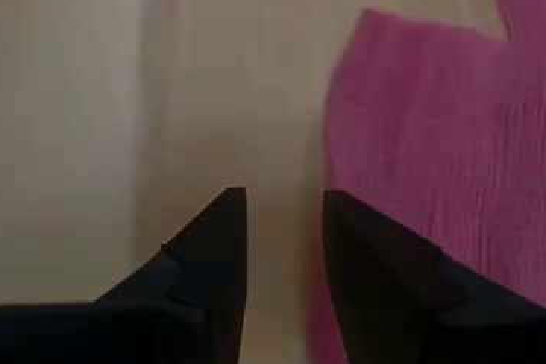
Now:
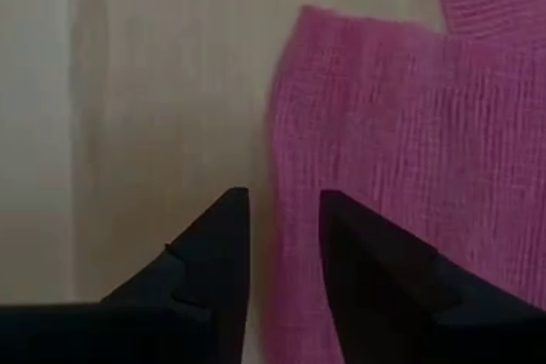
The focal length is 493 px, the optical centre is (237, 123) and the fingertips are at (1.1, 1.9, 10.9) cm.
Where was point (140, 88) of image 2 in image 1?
[204, 88]
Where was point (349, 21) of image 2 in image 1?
[408, 26]
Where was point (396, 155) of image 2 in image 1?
[451, 160]
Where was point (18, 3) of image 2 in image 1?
out of view
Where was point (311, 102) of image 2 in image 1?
[368, 104]
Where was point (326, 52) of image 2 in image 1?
[384, 55]
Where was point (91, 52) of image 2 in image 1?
[161, 50]
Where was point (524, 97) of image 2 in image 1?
out of view
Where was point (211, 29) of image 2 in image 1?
[275, 31]
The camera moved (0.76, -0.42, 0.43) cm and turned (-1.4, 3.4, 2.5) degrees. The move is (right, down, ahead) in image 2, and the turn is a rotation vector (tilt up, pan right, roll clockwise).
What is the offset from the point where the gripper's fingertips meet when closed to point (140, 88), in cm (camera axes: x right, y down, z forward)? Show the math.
Match in image 1: (204, 88)
Lens distortion: small
Corrected for the turn = (204, 88) rotated by (1.4, -3.4, -2.5) degrees = (173, 78)
Parallax in x = 173 - 140 = 33 px
Pixels from centre = 173 - 237 = -64 px
Depth = (focal length · move right - pixels from centre · move ahead) / parallax = (493 · 0.76 - (-64) · 0.43) / 33 = (374.68 - (-27.52)) / 33 = 402.2 / 33 = 12.2 cm
Right of the camera = (x - centre x) · depth / focal length = (140 - 237) · 12.2 / 493 = -2.4 cm
Down from the camera = (y - centre y) · depth / focal length = (88 - 123) · 12.2 / 493 = -0.9 cm
From the fingertips = (right, down, depth) - fingertips = (-2.4, -0.9, 12.2) - (1.1, 1.9, 10.9) = (-3.5, -2.8, 1.3) cm
Between the fingers? no
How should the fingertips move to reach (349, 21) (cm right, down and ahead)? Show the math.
Match in image 1: (408, 26)
Lens distortion: small
Corrected for the turn = (408, 26) rotated by (1.4, -3.4, -2.5) degrees = (372, 9)
Parallax in x = 372 - 349 = 23 px
Pixels from centre = 372 - 237 = 135 px
Depth = (focal length · move right - pixels from centre · move ahead) / parallax = (493 · 0.76 - 135 · 0.43) / 23 = (374.68 - 58.05) / 23 = 316.63 / 23 = 13.8 cm
Right of the camera = (x - centre x) · depth / focal length = (349 - 237) · 13.8 / 493 = 3.1 cm
Down from the camera = (y - centre y) · depth / focal length = (21 - 123) · 13.8 / 493 = -2.9 cm
From the fingertips = (right, down, depth) - fingertips = (3.1, -2.9, 13.8) - (1.1, 1.9, 10.9) = (2.0, -4.8, 2.9) cm
Between the fingers? no
